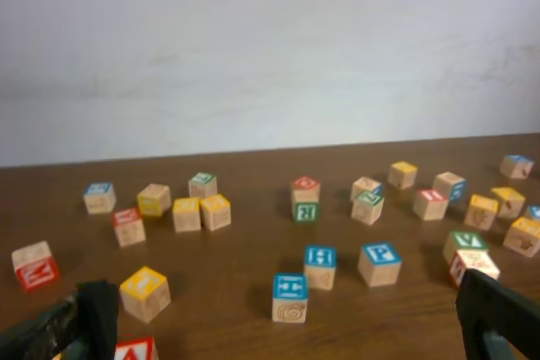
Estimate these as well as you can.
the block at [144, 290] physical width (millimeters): 45
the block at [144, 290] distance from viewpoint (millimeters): 288
